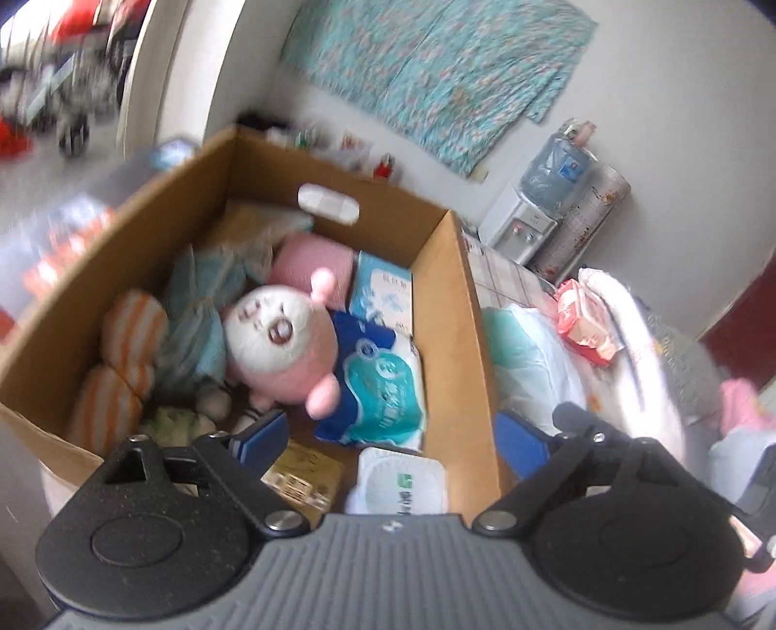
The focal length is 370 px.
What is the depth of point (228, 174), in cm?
37.4
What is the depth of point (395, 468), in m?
0.235
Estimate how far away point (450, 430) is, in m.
0.259
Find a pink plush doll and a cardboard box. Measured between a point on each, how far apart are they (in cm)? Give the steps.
Pink plush doll: at (279, 331), depth ≈ 24.6 cm
Cardboard box: at (454, 351), depth ≈ 29.8 cm
Difference in the image plane ≈ 13.0 cm
Depth difference = 29.8 − 24.6 = 5.2 cm
Distance = √(difference in the image plane² + depth difference²) = √(13.0² + 5.2²) = 14.0 cm
